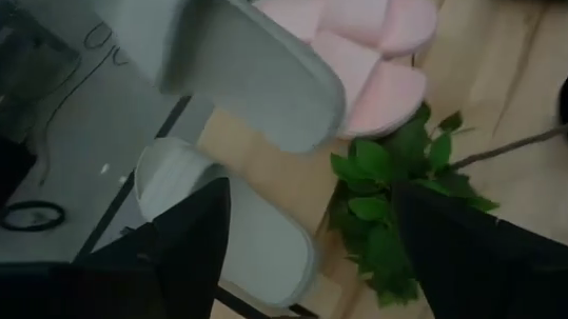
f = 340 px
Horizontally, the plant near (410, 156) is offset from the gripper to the right.
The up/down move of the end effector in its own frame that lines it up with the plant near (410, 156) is 6.3 centimetres down.
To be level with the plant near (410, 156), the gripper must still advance 18.1 centimetres.
